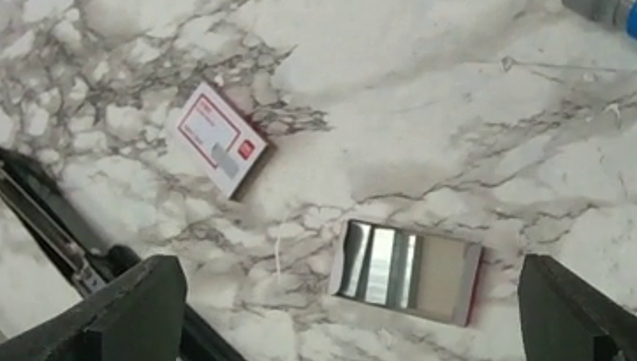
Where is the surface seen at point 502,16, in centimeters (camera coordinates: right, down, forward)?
(9.1, -8.1, 36.9)

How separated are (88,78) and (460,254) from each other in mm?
311

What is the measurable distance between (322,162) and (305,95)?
4.2cm

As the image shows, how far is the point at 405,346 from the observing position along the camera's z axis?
367 millimetres

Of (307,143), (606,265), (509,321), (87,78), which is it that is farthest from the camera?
(87,78)

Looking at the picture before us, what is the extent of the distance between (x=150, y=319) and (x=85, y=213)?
41.0 centimetres

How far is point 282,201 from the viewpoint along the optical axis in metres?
0.426

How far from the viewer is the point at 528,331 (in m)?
0.140

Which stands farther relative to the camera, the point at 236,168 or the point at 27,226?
the point at 27,226

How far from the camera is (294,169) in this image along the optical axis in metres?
0.425

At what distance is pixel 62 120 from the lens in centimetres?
55.1

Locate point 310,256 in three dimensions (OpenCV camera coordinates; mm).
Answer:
(-3, 40, 408)

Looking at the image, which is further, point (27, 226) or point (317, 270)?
point (27, 226)

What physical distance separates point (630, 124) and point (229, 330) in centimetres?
24.0

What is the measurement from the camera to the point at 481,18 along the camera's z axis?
375 mm

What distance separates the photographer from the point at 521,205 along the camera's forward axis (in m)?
0.346

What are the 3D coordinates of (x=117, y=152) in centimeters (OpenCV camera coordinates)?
(-13.1, -1.9, 51.2)

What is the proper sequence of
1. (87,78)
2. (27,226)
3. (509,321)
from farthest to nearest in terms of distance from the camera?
(87,78), (27,226), (509,321)

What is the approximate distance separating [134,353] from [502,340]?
0.249 m

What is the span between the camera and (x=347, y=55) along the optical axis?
1.376 feet

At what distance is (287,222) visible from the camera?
42.1cm

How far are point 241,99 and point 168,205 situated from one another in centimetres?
8.1

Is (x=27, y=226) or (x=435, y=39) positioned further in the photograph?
(x=27, y=226)
